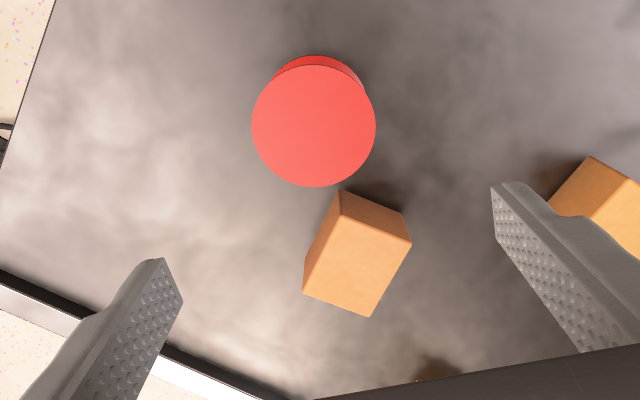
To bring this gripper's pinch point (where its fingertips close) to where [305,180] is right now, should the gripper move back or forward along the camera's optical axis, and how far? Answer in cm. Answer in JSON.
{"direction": "forward", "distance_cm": 9.7}

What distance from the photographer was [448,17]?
0.266 metres

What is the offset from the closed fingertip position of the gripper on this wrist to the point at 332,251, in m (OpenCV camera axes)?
(0.005, 0.016, 0.127)

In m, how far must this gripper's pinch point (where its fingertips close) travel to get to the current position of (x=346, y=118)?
0.102

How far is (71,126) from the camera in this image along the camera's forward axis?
0.296 metres

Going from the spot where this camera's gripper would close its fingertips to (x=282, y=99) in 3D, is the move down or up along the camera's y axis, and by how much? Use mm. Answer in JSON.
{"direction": "up", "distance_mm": 68}

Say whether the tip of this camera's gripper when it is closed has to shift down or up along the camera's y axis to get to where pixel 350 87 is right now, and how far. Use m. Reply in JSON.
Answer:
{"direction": "up", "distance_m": 0.074}

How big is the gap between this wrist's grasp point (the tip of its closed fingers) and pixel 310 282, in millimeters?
142

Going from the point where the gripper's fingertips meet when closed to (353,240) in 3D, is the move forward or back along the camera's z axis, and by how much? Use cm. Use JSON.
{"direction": "forward", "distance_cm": 12.4}

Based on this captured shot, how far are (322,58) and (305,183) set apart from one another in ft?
0.258

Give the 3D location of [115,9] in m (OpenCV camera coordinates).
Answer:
(-0.123, -0.114, 0.267)

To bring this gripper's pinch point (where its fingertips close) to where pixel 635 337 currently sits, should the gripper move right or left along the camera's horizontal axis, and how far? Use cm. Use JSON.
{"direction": "right", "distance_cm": 5.1}

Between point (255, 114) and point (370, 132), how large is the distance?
0.062 metres

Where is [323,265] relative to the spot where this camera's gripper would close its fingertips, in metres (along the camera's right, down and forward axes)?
(0.000, 0.026, 0.131)

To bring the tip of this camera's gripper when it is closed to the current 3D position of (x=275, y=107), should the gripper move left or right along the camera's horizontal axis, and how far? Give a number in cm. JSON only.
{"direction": "left", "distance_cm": 2.6}

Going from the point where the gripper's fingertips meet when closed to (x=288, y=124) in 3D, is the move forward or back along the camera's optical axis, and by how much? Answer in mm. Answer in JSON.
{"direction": "forward", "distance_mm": 84}

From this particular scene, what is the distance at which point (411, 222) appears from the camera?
32.0 cm

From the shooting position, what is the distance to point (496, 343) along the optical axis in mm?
363

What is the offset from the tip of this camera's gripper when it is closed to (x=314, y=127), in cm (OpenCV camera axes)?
(-0.5, -5.5, 8.5)

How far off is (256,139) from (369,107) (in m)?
0.062
